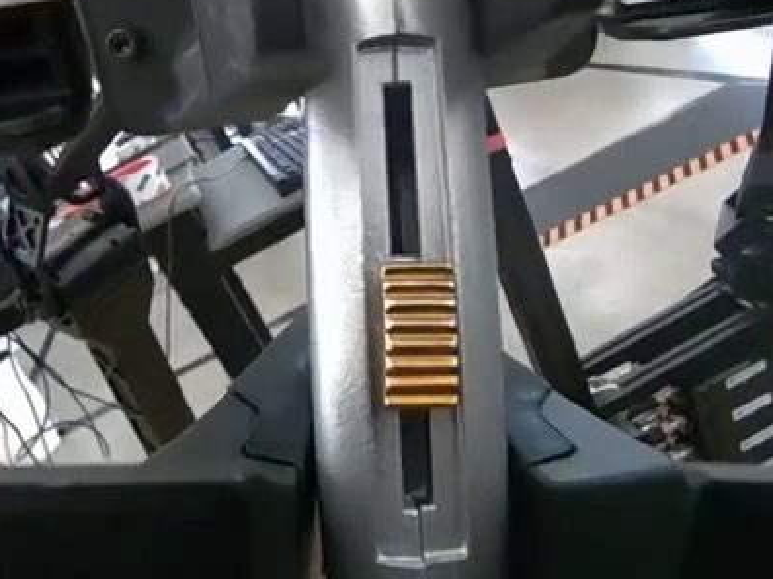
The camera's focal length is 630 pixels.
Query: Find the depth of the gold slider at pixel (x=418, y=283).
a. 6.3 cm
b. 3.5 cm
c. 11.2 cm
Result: a
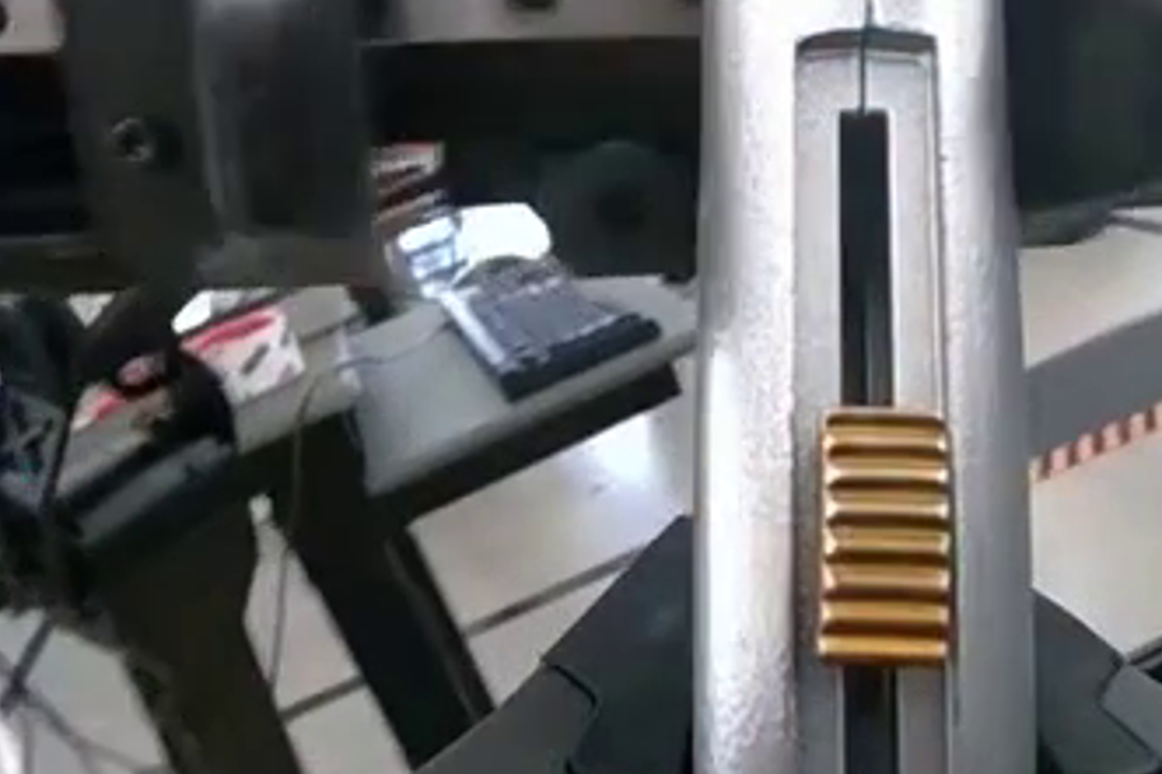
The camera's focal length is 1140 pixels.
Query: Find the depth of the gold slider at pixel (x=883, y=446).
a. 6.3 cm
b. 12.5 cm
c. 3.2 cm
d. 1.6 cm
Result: a
